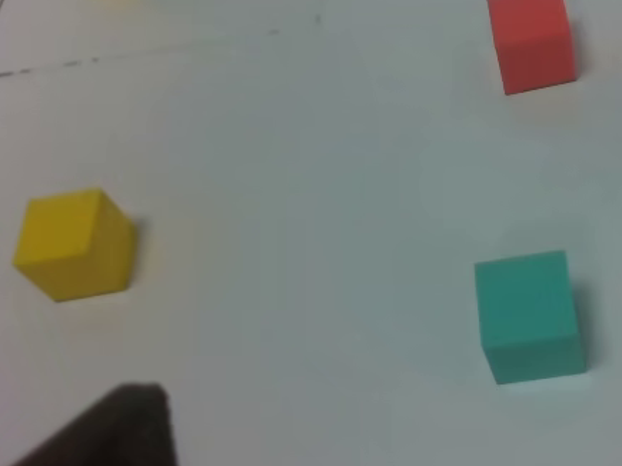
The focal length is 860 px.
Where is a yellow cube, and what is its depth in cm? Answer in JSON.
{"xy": [76, 246], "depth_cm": 41.2}
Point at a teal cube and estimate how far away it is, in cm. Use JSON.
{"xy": [526, 313], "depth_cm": 35.0}
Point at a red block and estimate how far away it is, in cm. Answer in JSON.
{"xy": [531, 25], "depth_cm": 45.1}
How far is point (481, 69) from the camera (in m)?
0.491
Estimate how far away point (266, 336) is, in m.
0.405
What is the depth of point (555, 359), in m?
0.354
